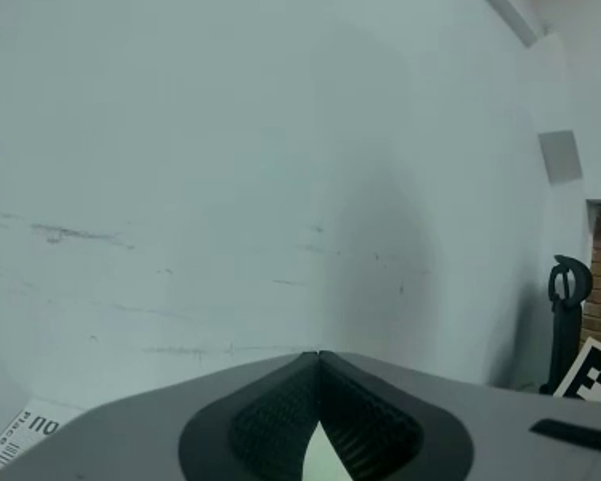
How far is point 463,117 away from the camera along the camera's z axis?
1.595 feet

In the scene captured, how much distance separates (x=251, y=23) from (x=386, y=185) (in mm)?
369

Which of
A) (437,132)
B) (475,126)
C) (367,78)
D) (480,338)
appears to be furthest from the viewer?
(480,338)

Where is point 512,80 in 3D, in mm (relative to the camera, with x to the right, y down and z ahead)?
(761, -578, 584)

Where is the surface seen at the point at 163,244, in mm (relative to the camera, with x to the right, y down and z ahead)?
(-187, 6, 307)

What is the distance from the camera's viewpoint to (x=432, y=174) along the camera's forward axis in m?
0.459

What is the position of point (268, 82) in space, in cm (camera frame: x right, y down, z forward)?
(-5.2, -24.5, 33.1)

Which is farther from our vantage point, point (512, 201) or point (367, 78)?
point (512, 201)

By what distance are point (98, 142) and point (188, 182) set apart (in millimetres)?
143

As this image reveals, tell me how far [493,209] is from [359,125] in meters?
0.478

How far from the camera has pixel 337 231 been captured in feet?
1.291

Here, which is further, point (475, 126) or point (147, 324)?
point (475, 126)

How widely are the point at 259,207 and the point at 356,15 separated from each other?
440mm

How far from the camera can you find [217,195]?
0.326 meters

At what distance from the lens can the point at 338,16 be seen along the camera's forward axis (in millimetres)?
355

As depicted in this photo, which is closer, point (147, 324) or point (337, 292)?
point (147, 324)

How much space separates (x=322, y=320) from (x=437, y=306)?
11.63 inches

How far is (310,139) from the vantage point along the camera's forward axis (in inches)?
14.29

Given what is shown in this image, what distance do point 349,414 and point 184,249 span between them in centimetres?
30.0

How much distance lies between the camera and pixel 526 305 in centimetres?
70.7

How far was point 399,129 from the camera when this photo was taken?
1.377 feet

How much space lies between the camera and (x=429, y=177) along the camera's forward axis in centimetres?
45.6

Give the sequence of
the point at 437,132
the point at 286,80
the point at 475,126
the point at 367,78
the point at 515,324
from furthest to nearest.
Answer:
1. the point at 515,324
2. the point at 475,126
3. the point at 437,132
4. the point at 367,78
5. the point at 286,80
